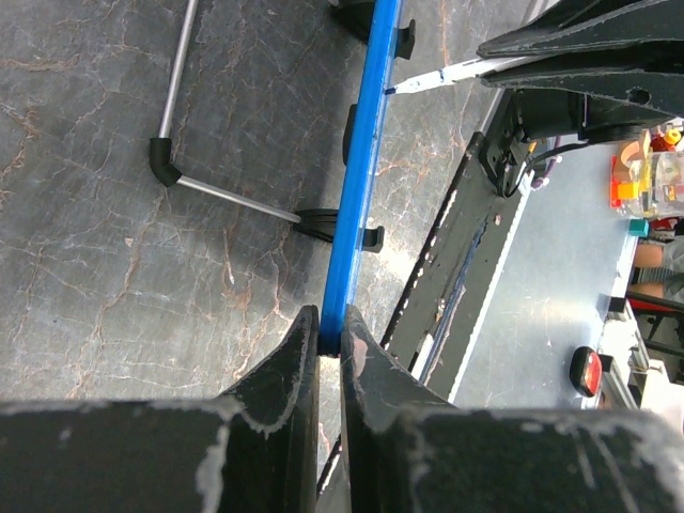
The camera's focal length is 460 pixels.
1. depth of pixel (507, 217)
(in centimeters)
Approx. 52.2 centimetres
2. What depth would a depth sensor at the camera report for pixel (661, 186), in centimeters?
Approx. 82.1 centimetres
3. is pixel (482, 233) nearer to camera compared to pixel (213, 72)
Nope
